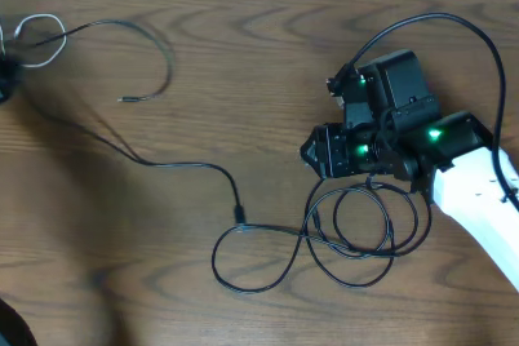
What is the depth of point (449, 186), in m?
0.529
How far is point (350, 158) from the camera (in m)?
0.708
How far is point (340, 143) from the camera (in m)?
0.710
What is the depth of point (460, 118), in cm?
56.7
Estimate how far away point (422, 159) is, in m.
0.550
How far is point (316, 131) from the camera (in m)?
0.728
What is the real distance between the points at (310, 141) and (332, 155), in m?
0.068
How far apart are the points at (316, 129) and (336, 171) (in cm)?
5.9
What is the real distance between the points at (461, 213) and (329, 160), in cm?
20.2
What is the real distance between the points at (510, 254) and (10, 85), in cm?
59.5
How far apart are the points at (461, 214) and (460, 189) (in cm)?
2.9
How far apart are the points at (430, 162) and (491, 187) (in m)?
0.057
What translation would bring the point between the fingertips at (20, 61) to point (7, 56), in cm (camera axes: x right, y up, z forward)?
-0.7, 0.1, -2.6
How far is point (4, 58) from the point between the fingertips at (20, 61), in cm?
3.2
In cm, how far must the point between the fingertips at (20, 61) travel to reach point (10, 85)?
5.7
